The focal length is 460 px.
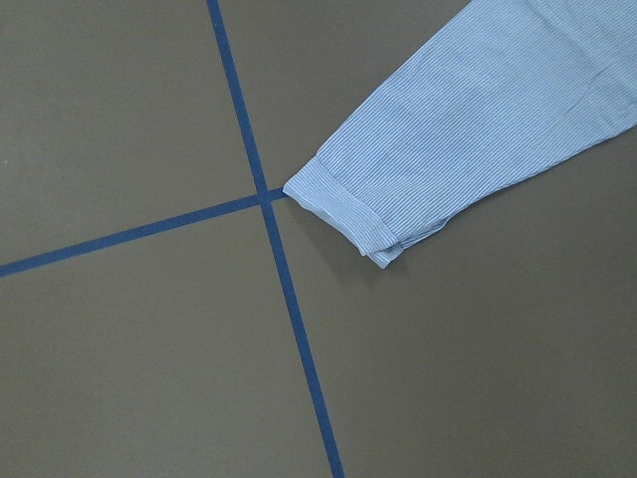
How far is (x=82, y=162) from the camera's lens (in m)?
0.419

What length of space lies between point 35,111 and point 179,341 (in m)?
0.248

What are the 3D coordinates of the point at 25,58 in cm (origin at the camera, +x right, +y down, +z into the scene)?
(-27.1, -16.9, 42.5)

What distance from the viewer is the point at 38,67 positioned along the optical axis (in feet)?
1.392

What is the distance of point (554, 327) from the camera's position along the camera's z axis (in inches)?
16.08

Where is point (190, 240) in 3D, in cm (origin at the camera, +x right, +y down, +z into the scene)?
(-11.5, -0.1, 41.6)

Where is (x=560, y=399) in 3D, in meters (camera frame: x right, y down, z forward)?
(0.212, 0.139, 0.406)

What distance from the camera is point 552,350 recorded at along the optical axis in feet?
1.338

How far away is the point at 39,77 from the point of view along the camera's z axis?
424 millimetres

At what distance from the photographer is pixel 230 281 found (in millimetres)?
414

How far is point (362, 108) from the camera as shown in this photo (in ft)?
1.371

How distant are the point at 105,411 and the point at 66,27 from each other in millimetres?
352

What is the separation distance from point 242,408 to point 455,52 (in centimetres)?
37.3

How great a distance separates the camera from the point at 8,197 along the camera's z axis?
1.371 ft

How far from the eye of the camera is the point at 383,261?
1.303 ft

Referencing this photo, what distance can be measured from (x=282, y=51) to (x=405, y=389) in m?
0.325

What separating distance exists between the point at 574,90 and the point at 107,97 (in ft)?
1.392

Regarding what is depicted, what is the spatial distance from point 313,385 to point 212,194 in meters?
0.193
